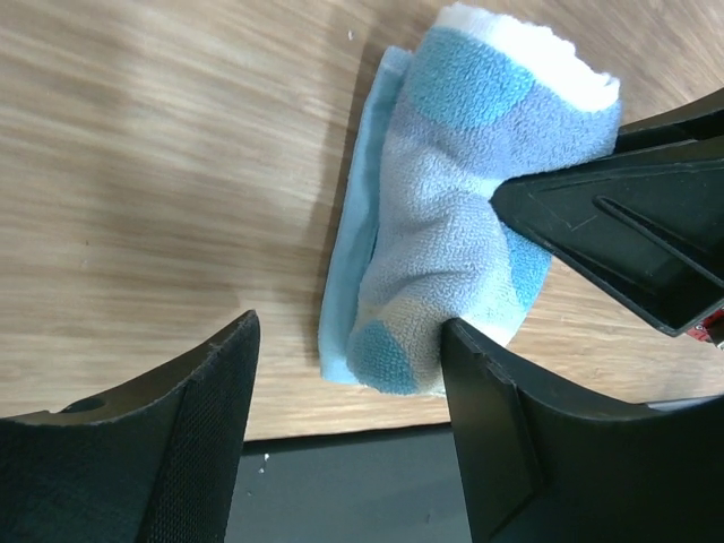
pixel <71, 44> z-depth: 11 cm
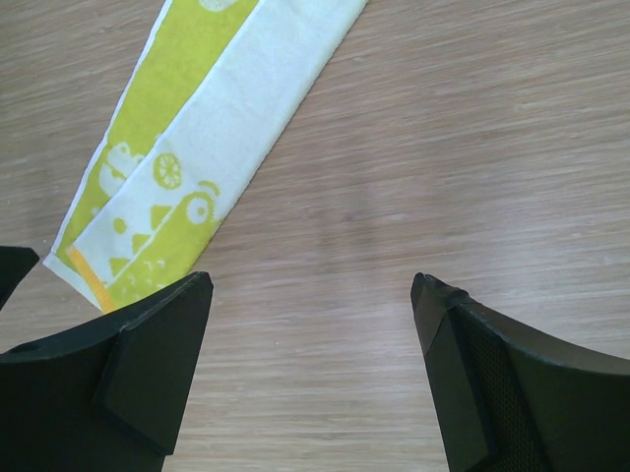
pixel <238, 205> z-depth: 34 cm
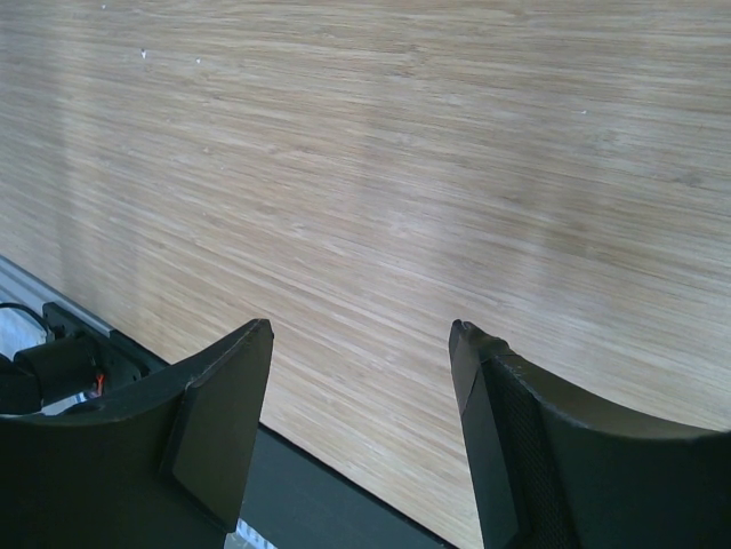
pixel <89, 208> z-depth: 44 cm
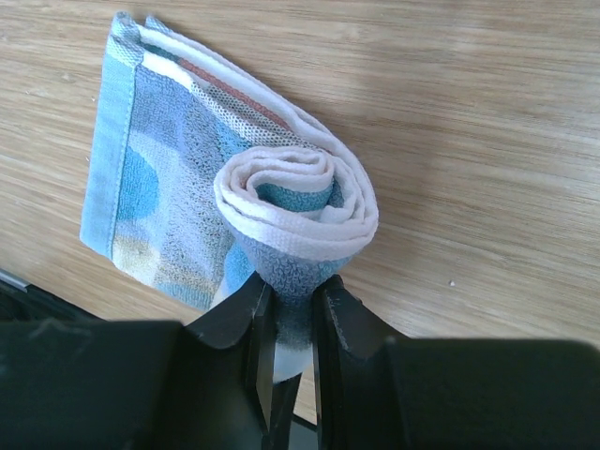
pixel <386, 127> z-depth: 14 cm
